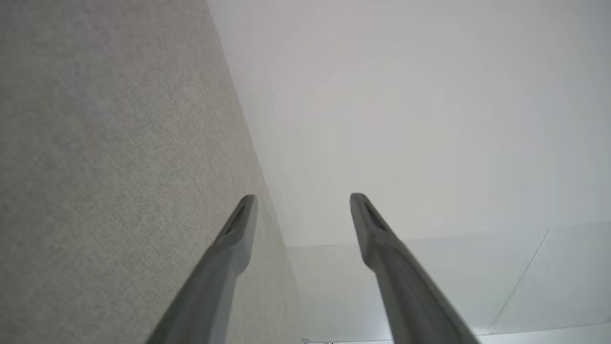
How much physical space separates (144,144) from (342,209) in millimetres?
629

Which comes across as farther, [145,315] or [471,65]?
[471,65]

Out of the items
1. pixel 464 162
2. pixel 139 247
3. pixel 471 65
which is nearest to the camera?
pixel 139 247

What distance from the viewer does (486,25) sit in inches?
16.15

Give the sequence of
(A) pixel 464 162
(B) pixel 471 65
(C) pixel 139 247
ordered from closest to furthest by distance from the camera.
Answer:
(C) pixel 139 247 < (B) pixel 471 65 < (A) pixel 464 162

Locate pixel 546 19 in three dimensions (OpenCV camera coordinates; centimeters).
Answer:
(43.5, -26.2, 38.5)

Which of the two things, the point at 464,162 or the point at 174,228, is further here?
the point at 464,162

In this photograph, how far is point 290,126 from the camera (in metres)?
0.60

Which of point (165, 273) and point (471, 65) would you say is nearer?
point (165, 273)

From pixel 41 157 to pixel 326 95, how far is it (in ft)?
1.65

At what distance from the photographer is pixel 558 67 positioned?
424 millimetres

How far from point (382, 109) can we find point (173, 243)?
0.50 metres

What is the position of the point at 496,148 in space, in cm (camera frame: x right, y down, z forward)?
(45.7, -4.1, 54.2)

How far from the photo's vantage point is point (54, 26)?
0.12 metres

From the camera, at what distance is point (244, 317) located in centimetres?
30.1

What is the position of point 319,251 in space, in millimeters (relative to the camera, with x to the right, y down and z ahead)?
(57, 309, 852)

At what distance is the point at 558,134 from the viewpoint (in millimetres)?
490

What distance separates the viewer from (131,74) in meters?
0.17

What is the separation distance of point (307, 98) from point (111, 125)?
44.8cm

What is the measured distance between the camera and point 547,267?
2.362ft

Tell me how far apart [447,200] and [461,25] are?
0.43 metres

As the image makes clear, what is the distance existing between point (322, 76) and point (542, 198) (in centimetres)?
64.7

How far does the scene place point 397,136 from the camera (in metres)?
0.57
